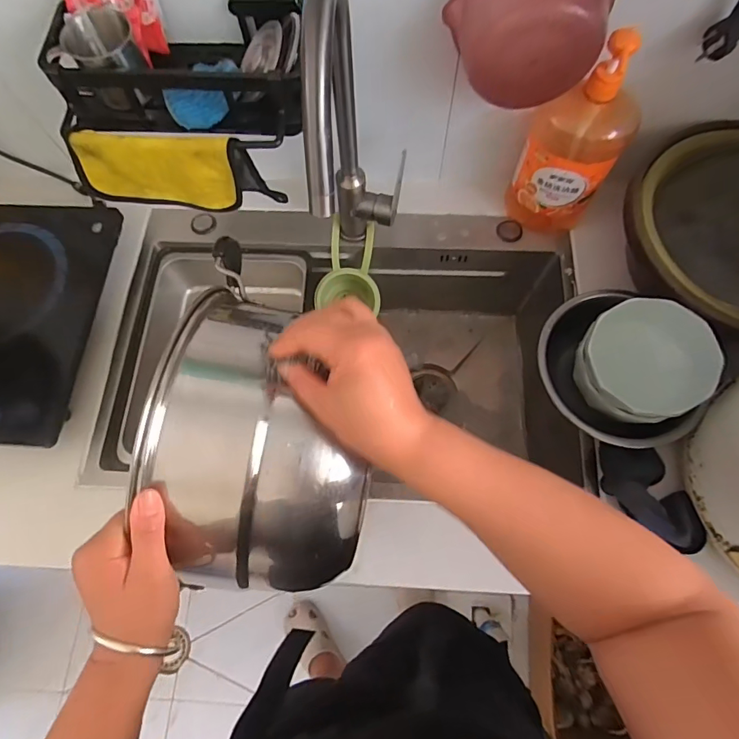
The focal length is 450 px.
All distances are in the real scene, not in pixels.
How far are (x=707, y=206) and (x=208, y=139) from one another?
2.082ft

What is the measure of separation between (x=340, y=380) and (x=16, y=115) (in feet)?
2.44

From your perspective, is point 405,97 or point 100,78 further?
point 405,97

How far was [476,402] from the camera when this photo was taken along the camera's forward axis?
81.7 centimetres

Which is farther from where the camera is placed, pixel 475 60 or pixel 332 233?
pixel 332 233

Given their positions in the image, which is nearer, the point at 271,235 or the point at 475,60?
the point at 475,60

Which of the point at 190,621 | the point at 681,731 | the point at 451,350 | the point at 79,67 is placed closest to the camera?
the point at 681,731

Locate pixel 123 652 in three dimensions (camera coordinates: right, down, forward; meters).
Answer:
(-0.169, 0.195, 0.309)

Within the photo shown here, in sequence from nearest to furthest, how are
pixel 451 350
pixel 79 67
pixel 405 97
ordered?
pixel 79 67 → pixel 405 97 → pixel 451 350

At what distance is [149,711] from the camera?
120.9 cm

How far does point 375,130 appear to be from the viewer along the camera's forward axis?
658 mm

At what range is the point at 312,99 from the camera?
1.084 ft

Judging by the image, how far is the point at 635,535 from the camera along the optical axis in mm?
284

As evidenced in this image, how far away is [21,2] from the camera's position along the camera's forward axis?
55.2 cm

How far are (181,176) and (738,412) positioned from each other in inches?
26.18

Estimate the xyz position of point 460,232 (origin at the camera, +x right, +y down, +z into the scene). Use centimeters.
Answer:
(14.1, -21.4, 70.1)

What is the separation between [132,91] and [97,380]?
379mm

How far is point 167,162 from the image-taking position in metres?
0.50

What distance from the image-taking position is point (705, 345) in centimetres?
50.2

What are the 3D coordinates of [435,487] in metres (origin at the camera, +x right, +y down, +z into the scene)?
(0.046, 0.081, 0.309)

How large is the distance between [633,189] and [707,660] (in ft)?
1.79

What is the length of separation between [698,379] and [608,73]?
35.4 centimetres

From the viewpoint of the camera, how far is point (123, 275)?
2.228ft
